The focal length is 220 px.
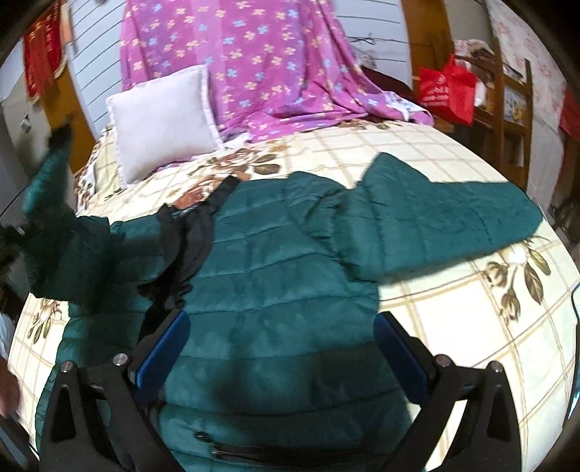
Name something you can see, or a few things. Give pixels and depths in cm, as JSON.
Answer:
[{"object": "green puffer jacket", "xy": [276, 291], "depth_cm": 20.8}]

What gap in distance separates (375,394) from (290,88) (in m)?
0.93

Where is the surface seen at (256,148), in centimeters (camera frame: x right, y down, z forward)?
(-6.3, -26.9, 55.6)

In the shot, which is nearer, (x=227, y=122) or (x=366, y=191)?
(x=366, y=191)

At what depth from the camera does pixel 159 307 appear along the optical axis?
0.21 metres

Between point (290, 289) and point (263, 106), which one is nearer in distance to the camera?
point (290, 289)

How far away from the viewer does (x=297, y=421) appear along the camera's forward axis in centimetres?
12.1

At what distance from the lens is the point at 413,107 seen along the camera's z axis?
64.3 centimetres

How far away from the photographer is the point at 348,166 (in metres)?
0.40

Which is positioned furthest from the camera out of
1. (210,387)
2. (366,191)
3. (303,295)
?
(366,191)

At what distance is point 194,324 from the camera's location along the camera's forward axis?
0.20 metres

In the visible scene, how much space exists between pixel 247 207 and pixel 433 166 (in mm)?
379

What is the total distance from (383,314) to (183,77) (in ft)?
2.91

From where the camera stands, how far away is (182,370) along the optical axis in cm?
15.9

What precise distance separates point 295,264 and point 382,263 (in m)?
0.09

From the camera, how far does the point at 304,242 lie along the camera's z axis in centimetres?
23.3

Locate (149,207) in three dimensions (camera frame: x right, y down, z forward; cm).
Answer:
(-31.4, -9.8, 46.1)

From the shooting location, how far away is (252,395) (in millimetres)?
139
